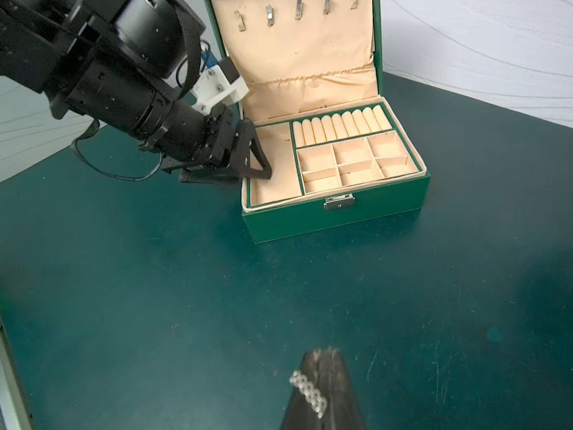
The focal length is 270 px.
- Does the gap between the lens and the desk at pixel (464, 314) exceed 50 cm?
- No
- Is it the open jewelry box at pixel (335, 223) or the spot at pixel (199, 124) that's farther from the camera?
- The open jewelry box at pixel (335, 223)
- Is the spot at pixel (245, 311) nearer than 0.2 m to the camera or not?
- No
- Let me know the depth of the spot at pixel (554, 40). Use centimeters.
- Approx. 36.6 cm
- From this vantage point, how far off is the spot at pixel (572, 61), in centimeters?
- Approx. 36.4 cm
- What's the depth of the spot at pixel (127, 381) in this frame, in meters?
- Approx. 0.291 m
